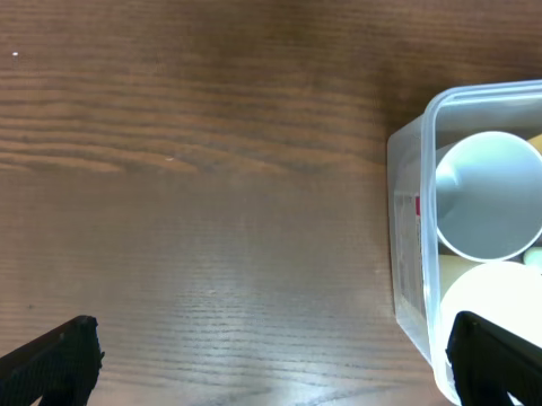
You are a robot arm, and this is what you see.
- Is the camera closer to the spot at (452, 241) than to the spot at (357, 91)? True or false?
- True.
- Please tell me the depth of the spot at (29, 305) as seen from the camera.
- 297 millimetres.
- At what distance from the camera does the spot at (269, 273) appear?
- 304 millimetres.
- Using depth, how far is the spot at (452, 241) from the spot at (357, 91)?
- 143 millimetres.
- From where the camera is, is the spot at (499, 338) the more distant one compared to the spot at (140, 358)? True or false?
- False.
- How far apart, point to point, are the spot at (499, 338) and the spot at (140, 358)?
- 294 millimetres.
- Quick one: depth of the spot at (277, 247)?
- 303 millimetres.
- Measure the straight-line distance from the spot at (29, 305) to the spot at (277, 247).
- 209 millimetres.
